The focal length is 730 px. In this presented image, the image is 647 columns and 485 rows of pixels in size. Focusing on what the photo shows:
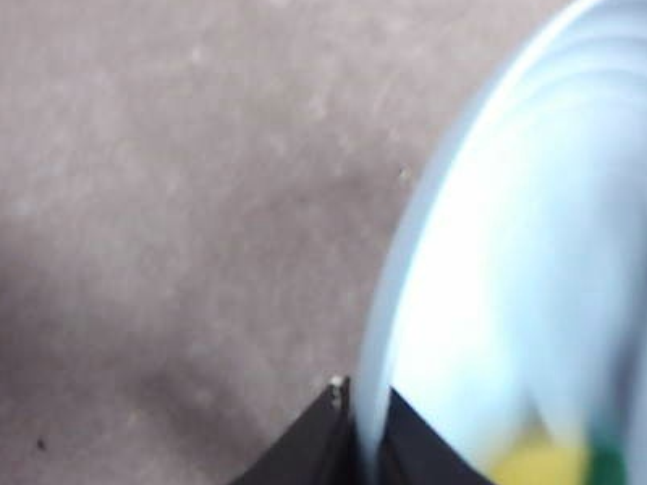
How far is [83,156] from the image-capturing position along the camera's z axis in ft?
1.186

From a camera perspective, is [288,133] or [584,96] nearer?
[584,96]

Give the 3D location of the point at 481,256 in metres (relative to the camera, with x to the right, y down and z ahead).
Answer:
(0.036, 0.003, 0.167)

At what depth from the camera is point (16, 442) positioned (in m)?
0.287

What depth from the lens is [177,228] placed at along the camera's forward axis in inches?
14.00

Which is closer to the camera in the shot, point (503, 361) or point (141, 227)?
point (503, 361)

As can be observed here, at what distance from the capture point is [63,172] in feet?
1.159

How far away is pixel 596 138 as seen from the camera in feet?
0.610

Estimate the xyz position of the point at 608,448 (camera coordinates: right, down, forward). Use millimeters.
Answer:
(76, 55, 193)

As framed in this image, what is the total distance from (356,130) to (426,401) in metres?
0.294

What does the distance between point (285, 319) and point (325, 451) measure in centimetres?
24.9

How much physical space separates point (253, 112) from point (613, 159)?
0.831ft

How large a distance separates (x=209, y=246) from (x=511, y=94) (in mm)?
220

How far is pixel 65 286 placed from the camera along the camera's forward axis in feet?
1.061

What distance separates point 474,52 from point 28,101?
0.286 metres

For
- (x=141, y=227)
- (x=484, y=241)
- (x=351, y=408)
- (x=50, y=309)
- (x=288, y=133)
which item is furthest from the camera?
(x=288, y=133)

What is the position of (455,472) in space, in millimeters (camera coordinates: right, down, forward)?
(17, 30, 94)

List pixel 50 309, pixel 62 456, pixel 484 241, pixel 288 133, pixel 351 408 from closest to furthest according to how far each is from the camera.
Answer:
pixel 351 408 → pixel 484 241 → pixel 62 456 → pixel 50 309 → pixel 288 133

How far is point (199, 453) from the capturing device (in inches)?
12.01

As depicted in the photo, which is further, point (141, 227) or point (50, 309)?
point (141, 227)

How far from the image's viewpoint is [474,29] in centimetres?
51.2

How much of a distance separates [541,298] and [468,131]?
65mm

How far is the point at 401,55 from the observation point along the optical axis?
18.69 inches
